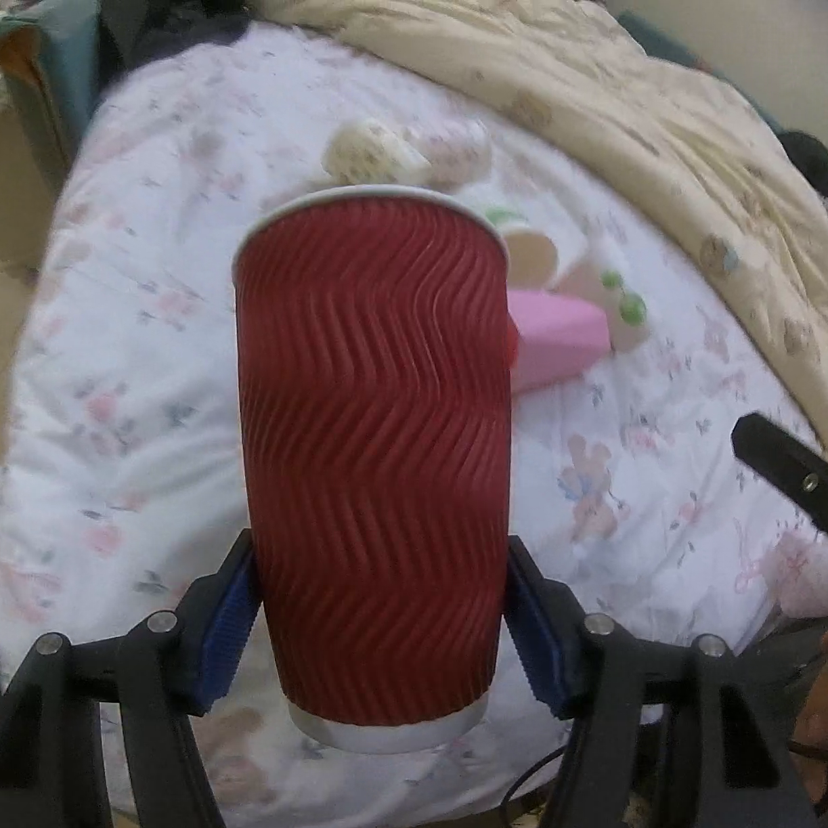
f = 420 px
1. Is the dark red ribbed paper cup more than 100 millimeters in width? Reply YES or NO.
NO
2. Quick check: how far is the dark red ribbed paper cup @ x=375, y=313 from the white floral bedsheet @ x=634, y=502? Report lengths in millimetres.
256
